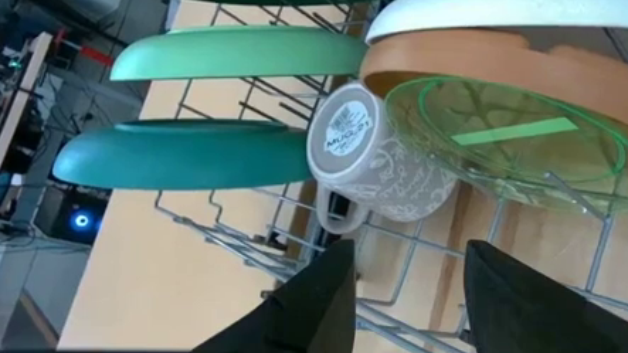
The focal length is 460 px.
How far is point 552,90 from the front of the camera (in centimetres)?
18.6

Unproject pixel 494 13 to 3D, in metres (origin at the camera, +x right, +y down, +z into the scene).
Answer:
(0.077, -0.070, 0.191)

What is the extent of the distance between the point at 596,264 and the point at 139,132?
35.3 centimetres

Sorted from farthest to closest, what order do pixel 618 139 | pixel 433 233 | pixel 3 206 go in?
pixel 3 206
pixel 433 233
pixel 618 139

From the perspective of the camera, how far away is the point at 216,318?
65.9 centimetres

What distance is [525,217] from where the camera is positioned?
1.200ft

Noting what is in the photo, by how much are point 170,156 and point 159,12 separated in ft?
11.595

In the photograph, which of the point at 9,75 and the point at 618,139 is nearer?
the point at 618,139

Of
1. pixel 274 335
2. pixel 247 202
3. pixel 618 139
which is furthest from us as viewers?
pixel 247 202

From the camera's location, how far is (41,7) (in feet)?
9.939

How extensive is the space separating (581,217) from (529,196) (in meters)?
0.044

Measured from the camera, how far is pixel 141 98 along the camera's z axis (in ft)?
10.992

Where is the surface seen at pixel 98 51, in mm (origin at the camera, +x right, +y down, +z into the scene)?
(-1394, -812, 3123)

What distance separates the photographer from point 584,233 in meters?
0.328

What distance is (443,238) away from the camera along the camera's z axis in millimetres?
420

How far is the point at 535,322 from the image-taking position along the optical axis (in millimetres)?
67

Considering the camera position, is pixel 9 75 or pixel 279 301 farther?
pixel 9 75

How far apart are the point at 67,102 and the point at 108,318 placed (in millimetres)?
2806

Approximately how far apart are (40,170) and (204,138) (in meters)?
3.232

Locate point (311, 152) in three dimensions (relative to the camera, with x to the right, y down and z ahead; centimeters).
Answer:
(-0.1, -1.9, 36.3)

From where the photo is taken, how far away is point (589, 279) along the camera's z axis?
301 millimetres

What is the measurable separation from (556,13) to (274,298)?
0.174m

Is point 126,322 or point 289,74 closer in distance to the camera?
point 289,74
